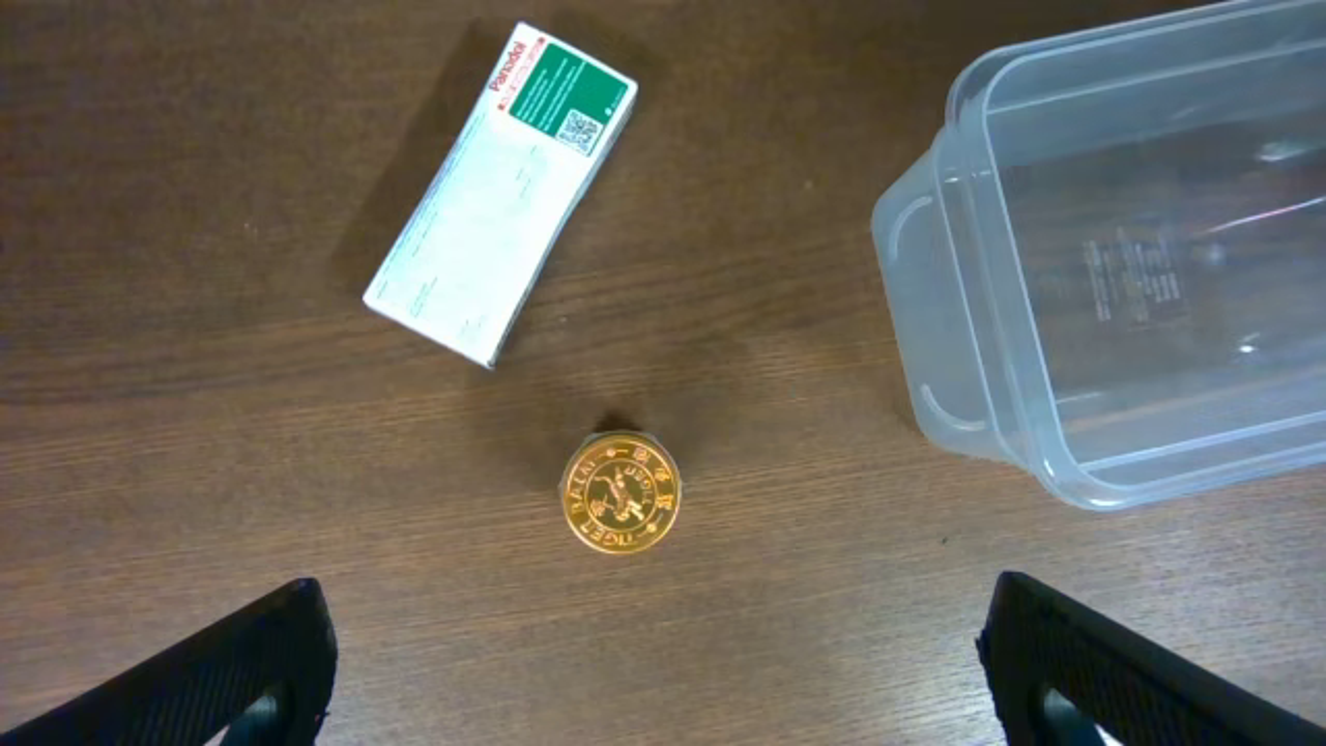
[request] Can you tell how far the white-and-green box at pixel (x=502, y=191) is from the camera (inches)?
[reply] 9.6 in
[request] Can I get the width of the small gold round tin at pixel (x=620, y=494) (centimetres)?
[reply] 3.8 cm
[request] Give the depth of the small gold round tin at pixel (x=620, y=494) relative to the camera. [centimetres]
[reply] 21.7 cm
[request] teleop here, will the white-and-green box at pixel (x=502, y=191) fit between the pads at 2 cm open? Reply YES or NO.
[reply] NO
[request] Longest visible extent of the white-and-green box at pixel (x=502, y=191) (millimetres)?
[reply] 120 mm
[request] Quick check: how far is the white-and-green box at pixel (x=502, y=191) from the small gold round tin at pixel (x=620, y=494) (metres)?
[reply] 0.117 m
